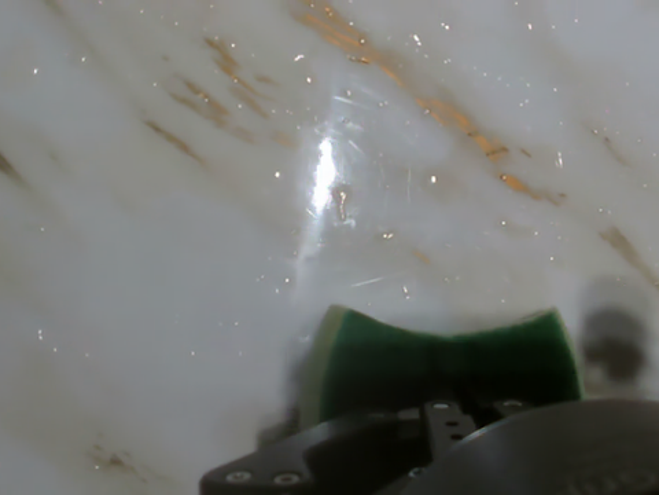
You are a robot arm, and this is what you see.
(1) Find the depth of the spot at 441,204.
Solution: 24.4cm
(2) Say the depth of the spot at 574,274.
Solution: 24.2cm
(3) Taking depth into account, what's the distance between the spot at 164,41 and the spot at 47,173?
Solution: 6.8cm
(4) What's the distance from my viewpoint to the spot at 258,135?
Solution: 24.5cm
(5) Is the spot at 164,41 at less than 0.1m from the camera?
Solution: no
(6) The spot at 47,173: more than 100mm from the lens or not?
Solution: yes
